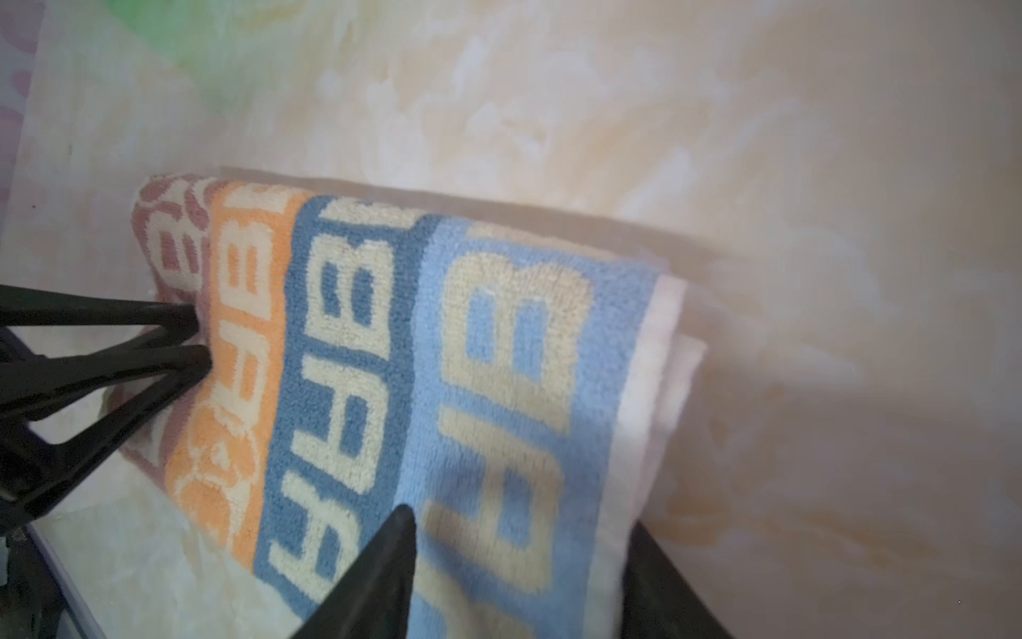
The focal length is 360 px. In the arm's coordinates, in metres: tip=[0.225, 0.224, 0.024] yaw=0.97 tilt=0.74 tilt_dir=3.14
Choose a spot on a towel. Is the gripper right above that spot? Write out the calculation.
Towel: pixel (455, 367)
Where the gripper would land: (504, 523)
Offset right in the picture ≈ -0.012 m
Offset up in the picture ≈ 0.038 m
Picture right, in the arm's axes = (cos(yaw), sin(yaw)) = (cos(0.97), sin(0.97)) = (0.565, 0.825)
Picture up, in the arm's axes = (-sin(yaw), cos(yaw)) = (-0.825, 0.565)
Move = offset right * picture right + offset up * picture up = -0.012 * (0.565, 0.825) + 0.038 * (-0.825, 0.565) = (-0.038, 0.012) m
Target = tip + move = (0.225, 0.224) + (-0.038, 0.012) = (0.187, 0.236) m
Distance to move = sqrt((-0.038)^2 + 0.012^2) = 0.040 m
Lined up (within 0.02 m)? 0.040 >= 0.02, so no
